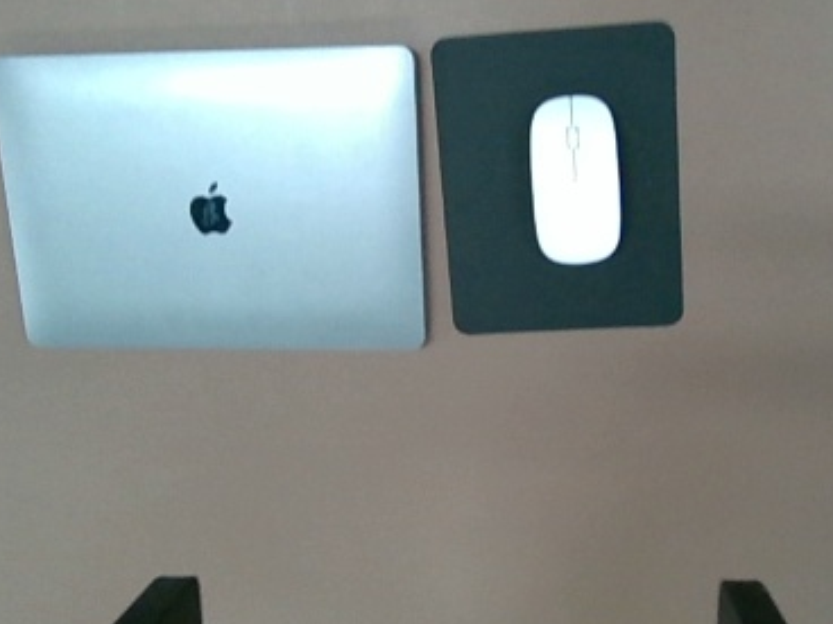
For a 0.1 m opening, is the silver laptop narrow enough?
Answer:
no
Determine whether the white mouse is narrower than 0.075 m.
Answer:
yes
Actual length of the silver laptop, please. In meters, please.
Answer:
Roughly 0.304 m at its longest.
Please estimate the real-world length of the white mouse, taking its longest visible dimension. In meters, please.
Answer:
0.115 m or so.
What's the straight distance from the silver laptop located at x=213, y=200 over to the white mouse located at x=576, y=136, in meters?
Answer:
roughly 0.260 m
